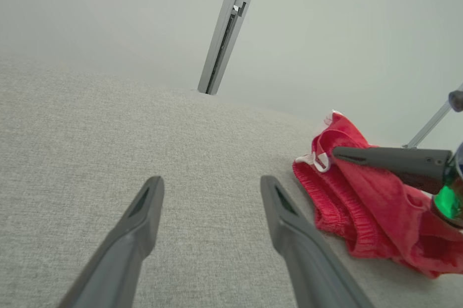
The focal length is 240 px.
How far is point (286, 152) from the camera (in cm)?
33.4
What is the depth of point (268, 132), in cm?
36.8
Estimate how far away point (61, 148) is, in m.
0.203
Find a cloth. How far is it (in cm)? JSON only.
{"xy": [373, 210], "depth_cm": 20.1}
